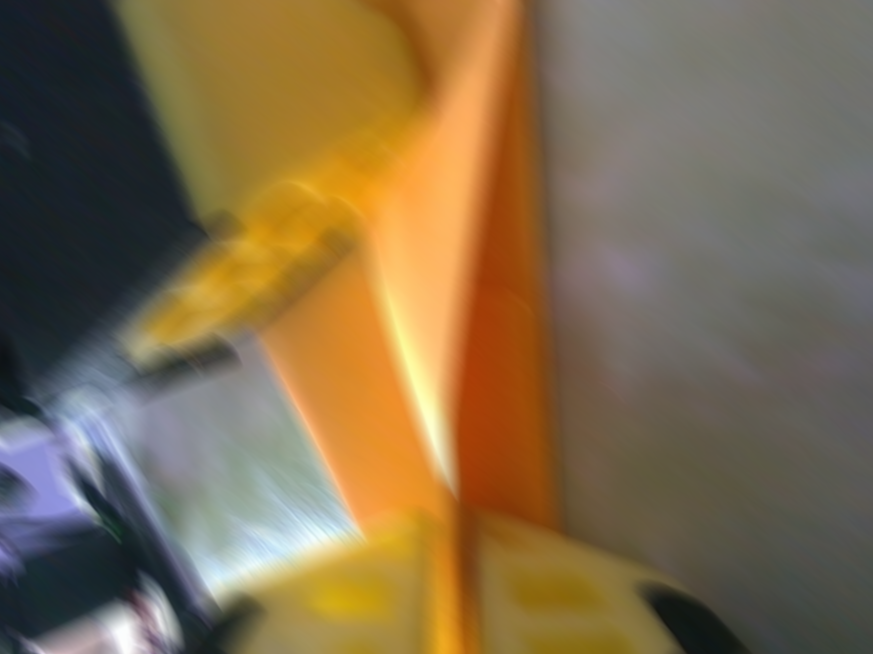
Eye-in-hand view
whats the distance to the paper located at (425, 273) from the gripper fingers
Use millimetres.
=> 46 millimetres
